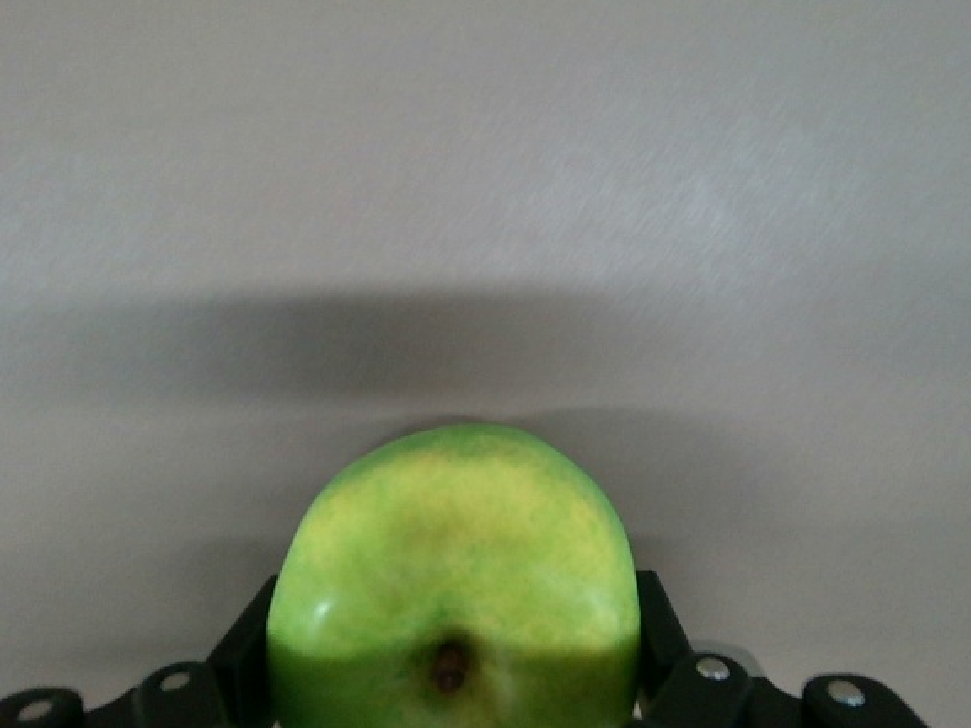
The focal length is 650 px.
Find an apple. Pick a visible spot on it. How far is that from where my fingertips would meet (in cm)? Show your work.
Where the fingertips would meet: at (463, 594), depth: about 16.4 cm
Apple: at (455, 615), depth: about 11.2 cm
Ahead = object depth - fingertip depth = 11.2 - 16.4 = -5.2 cm
Right of the fingertips: about 0.2 cm
Down from the fingertips: about -1.5 cm
Distance = sqrt(ahead^2 + right^2 + down^2) = sqrt((-5.2)^2 + 0.2^2 + (-1.5)^2) = 5.4 cm
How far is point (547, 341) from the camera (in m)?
0.176
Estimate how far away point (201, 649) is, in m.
0.190
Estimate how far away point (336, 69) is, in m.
0.170
